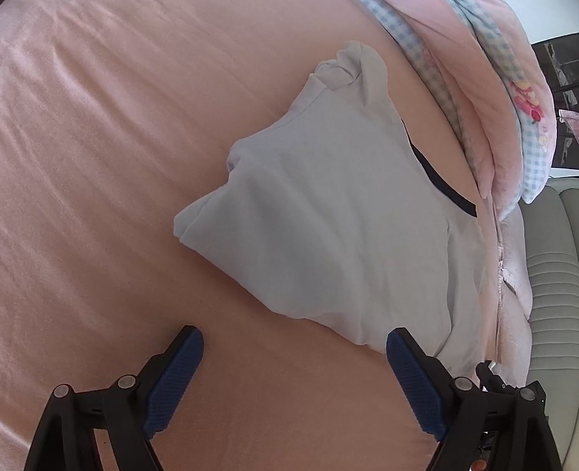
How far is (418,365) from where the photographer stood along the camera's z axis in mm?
79

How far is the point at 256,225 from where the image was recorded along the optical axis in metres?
0.12

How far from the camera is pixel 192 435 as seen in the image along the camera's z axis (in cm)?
9.5

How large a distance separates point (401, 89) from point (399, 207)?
302 mm

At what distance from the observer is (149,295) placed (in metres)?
0.10

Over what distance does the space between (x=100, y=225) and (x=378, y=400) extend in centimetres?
22.6

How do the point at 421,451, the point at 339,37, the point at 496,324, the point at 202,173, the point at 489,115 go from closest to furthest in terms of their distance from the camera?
the point at 202,173, the point at 421,451, the point at 339,37, the point at 489,115, the point at 496,324

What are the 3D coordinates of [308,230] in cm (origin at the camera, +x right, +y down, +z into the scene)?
(0.9, -0.2, 12.7)

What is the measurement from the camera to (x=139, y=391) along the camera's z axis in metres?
0.06

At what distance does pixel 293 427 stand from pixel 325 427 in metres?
0.03

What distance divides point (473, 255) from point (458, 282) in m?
0.07

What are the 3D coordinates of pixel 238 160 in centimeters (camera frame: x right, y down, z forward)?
(-2.6, -3.8, 12.5)

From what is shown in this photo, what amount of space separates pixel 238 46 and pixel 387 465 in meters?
0.40

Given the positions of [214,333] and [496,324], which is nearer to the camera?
[214,333]

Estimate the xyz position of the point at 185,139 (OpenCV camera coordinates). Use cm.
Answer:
(-5.7, -5.4, 12.9)

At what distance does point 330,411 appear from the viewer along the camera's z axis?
147mm

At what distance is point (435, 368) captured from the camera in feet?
0.25

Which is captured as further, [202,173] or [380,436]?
[380,436]

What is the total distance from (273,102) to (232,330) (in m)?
0.16

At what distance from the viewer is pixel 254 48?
0.18 metres

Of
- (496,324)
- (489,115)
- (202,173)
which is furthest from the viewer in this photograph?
(496,324)

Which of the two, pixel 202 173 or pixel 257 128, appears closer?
pixel 202 173

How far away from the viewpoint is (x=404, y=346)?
3.70 inches
